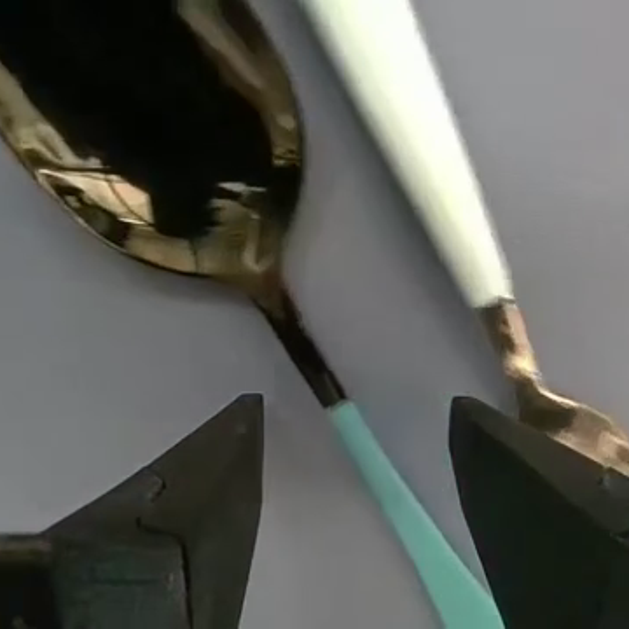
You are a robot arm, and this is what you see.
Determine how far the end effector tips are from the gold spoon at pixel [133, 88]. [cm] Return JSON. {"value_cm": 7.0}
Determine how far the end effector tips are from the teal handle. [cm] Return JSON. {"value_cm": 5.0}
